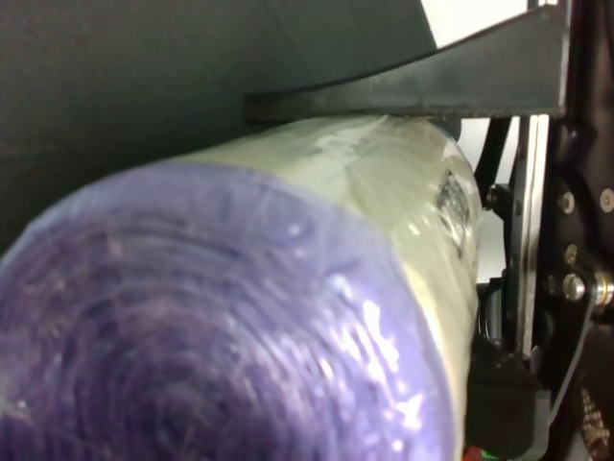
> Could you estimate how far pixel [541, 213] is from the camera, in cm? Format: JSON
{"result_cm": 16.1}
> Need to know if pixel [578, 338] is further from the camera than pixel [176, 110]. Format: JSON
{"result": false}
> How far off is pixel [371, 40] from whoever took this picture, in cm? Format: JSON
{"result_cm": 56.7}
> Quick one: pixel [262, 57] nearer the lens than pixel [553, 39]? Format: JSON
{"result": false}
> how about pixel [19, 94], is it farther than 20 cm from the camera
Format: JSON
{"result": true}
> How far is pixel [176, 110] from pixel [541, 213], in cm? Format: JSON
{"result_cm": 28.5}
> I need the actual distance from pixel [553, 39] to pixel [578, 338], not the on-screen one. Use cm. Format: JSON
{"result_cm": 6.9}
